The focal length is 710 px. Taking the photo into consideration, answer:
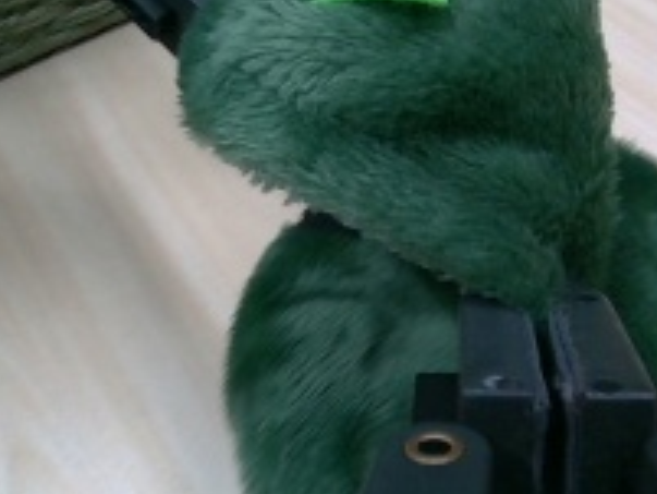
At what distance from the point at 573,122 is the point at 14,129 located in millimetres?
300

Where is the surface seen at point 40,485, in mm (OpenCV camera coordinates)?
(-81, 69, 219)

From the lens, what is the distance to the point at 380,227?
3.84 inches

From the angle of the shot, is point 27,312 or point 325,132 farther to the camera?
point 27,312

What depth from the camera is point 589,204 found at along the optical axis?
0.099 m

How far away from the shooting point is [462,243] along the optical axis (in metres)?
0.094

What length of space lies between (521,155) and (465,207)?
0.42 inches

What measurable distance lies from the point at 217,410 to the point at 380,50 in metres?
0.150

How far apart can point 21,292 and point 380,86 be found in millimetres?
215

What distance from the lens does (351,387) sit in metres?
0.116

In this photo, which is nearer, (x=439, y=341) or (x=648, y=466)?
(x=648, y=466)

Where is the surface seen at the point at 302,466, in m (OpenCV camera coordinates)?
(-0.004, 0.037, 0.119)

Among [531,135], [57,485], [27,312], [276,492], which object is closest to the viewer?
[531,135]

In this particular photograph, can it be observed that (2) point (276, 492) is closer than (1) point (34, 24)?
Yes

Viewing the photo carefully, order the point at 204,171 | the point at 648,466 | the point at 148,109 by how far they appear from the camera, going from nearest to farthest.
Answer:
the point at 648,466, the point at 204,171, the point at 148,109

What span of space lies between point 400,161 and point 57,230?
0.731ft

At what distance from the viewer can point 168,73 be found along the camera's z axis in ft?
1.122

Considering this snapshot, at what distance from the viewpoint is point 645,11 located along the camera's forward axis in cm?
29.4

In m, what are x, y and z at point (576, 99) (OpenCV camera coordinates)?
(0.034, -0.020, 0.094)

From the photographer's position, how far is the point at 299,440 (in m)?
0.121

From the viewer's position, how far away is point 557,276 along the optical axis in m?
0.094

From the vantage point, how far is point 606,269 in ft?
0.358

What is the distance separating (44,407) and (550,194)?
7.58 inches
